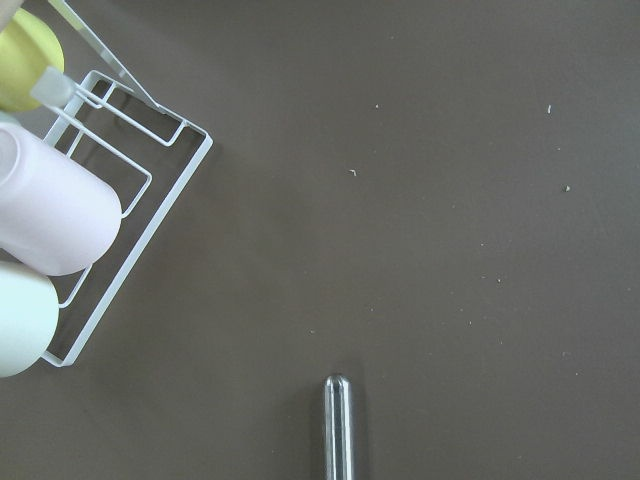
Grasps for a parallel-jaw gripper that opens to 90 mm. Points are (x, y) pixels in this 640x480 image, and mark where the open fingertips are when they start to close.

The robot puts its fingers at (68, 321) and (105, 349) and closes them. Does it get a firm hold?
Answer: Yes

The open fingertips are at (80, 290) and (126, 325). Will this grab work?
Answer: Yes

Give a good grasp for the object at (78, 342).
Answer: [[92, 295], [116, 316]]

